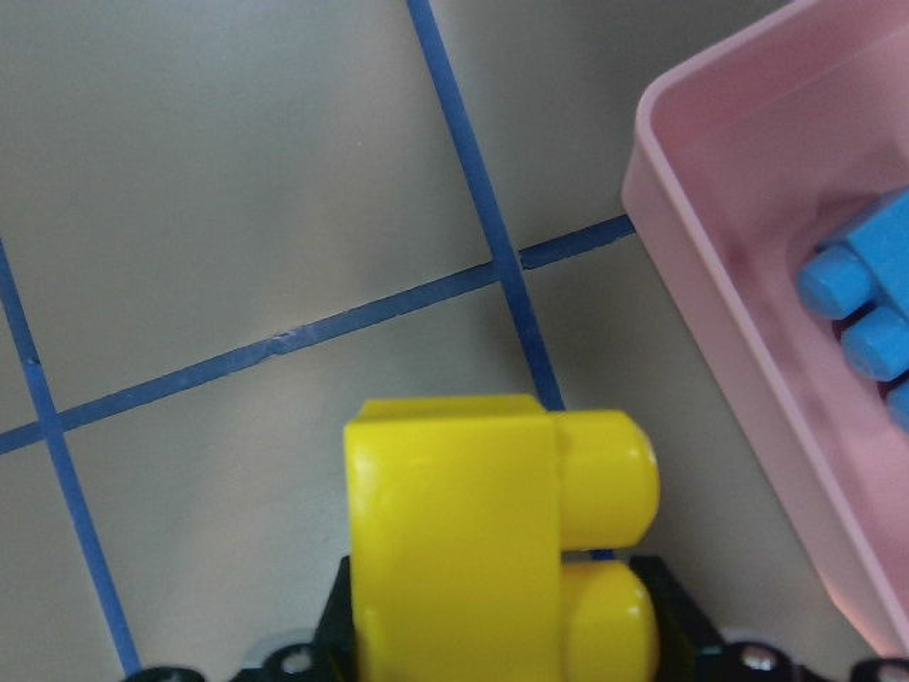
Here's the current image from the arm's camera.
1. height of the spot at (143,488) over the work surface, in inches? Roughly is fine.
0 inches
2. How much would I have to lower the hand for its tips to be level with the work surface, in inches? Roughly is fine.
6 inches
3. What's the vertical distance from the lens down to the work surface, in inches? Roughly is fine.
12 inches
